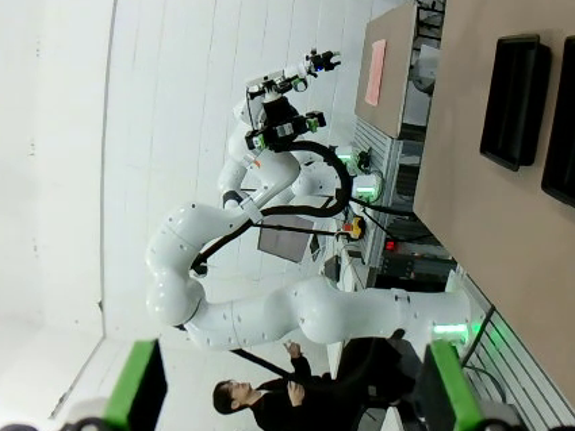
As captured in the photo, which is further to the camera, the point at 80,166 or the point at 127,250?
the point at 127,250

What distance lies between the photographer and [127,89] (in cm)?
337.7

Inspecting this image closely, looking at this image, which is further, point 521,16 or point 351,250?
point 351,250

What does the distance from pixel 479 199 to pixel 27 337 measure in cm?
388.5

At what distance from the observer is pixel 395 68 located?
206.4 centimetres

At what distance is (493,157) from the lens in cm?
67.8

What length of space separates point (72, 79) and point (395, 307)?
10.425ft

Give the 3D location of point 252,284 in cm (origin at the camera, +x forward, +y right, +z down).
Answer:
(372.4, -27.3, 53.6)

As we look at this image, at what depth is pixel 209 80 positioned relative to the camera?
3419 mm

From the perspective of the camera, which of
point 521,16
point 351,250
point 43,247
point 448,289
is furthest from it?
point 43,247

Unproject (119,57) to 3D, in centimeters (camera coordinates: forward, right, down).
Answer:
(330.3, -124.2, -117.2)

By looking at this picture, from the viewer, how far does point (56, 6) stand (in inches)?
122.70

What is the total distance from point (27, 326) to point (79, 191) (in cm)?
131.0

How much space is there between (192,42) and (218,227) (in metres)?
2.652

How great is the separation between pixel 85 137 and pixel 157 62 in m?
0.787

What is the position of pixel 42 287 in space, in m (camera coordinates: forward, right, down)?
(3.739, -2.092, 0.614)

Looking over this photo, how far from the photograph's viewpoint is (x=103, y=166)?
11.558 feet

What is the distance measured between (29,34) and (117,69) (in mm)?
793

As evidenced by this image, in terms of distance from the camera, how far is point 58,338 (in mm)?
3674

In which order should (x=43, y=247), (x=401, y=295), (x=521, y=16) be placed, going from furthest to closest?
1. (x=43, y=247)
2. (x=401, y=295)
3. (x=521, y=16)

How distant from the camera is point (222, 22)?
3308 mm

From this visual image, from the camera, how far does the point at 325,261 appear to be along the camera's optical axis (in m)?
2.858

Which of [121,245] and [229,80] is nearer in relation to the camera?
[229,80]
